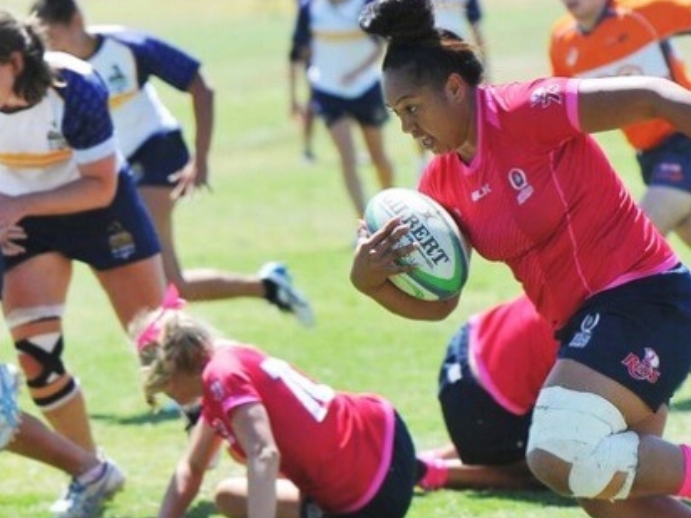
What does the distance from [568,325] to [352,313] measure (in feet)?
43.3

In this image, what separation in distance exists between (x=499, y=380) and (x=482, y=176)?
4092mm

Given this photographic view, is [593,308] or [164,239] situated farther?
[164,239]

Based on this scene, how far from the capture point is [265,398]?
1380cm

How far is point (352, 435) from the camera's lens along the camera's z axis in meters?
14.1

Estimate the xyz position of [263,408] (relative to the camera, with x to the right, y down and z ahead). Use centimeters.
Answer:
(-28, 51, 1359)

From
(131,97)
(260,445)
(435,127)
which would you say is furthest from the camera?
(131,97)

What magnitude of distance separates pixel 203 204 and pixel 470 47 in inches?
936

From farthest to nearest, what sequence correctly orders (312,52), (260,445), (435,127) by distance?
(312,52)
(260,445)
(435,127)

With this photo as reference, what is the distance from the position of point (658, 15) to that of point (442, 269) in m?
8.59

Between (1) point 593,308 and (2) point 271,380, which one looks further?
(2) point 271,380

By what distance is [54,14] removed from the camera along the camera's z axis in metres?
17.9

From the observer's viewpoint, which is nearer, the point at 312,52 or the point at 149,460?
the point at 149,460

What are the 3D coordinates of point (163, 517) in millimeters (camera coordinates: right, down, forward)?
(-646, 915, 14122)

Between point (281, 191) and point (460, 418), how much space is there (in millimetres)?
21259

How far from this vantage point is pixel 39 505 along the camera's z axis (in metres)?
15.9

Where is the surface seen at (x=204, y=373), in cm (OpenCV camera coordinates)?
(-49, 40, 1377)

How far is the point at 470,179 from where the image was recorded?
1124 centimetres

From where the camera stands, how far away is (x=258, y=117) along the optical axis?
49.4 meters

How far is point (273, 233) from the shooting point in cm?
3145

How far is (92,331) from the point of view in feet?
78.9

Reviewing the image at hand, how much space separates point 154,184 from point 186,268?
7967 millimetres

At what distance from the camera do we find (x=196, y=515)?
15233 mm
